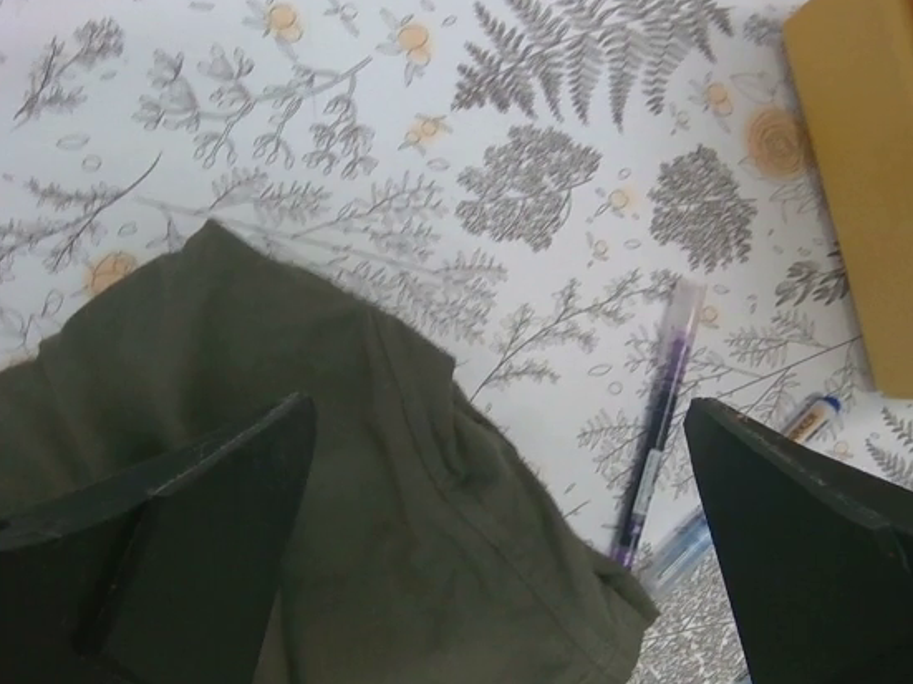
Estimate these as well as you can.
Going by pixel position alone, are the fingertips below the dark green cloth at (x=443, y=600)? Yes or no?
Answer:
No
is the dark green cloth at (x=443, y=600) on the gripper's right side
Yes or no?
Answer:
No
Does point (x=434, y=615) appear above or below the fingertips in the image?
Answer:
Below
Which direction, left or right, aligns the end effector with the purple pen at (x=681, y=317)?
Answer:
Right
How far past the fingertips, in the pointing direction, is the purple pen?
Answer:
0.126 m
